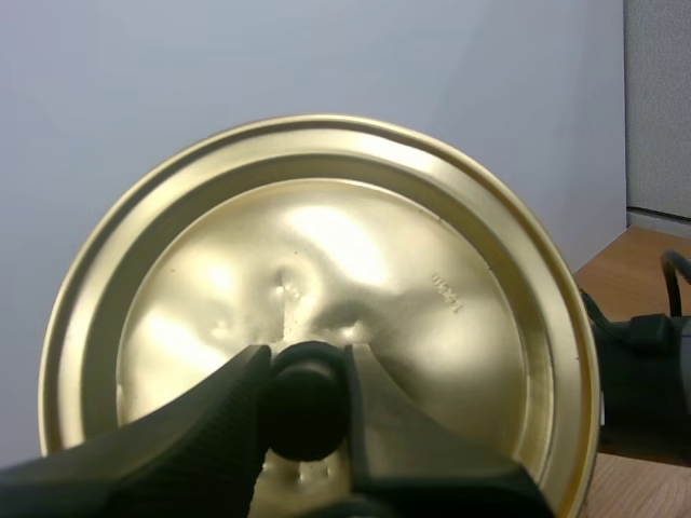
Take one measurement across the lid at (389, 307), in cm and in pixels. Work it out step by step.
Actual size ~ 16.6 cm
Opposite edges: (71, 268), (589, 332)
Size in the image = sqrt((589 - 71)**2 + (332 - 268)**2) = 522 px
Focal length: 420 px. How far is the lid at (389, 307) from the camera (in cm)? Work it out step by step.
Distance from the camera = focal length * actual size / size in the image = 420 * 16.6 / 522 = 13.4 cm
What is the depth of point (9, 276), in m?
0.314
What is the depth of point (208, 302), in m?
0.140
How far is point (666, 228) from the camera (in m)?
0.712
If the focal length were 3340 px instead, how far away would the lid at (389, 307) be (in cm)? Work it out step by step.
Distance from the camera = focal length * actual size / size in the image = 3340 * 16.6 / 522 = 106.2 cm
